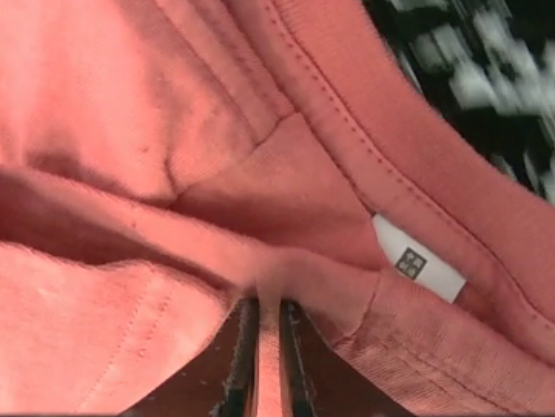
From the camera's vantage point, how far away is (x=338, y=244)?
0.131 m

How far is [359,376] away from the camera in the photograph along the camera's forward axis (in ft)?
0.315

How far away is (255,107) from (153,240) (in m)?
0.039

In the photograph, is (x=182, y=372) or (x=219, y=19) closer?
(x=182, y=372)

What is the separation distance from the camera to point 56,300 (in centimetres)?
15.0

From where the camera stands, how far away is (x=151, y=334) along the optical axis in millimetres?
147

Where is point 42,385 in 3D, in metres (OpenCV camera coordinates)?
(-0.065, 0.049, 0.163)

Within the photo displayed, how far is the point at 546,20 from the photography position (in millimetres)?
112

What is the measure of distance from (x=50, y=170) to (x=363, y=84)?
7.8 cm

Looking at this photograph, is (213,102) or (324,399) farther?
(213,102)

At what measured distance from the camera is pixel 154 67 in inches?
4.99

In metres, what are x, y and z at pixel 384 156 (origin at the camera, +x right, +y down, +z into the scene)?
(0.022, -0.010, 0.124)

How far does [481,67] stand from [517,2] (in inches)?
0.50

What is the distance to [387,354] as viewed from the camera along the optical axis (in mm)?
130

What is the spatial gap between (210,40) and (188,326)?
0.065m

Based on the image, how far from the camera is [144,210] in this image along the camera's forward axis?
0.136 m

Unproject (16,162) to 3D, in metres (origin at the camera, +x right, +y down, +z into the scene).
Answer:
(-0.065, -0.011, 0.151)

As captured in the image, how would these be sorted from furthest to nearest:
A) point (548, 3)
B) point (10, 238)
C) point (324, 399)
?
point (10, 238) → point (548, 3) → point (324, 399)

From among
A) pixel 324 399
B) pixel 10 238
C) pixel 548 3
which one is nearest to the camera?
pixel 324 399

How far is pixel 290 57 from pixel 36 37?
59 millimetres

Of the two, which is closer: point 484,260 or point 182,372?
point 182,372

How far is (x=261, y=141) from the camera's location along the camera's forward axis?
0.127 m

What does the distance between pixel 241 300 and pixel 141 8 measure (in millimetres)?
66
